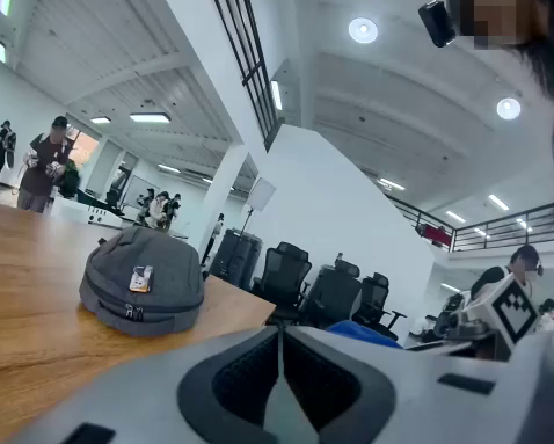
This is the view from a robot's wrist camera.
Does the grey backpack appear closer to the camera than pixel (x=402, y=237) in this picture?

Yes.

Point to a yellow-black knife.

No yellow-black knife visible.

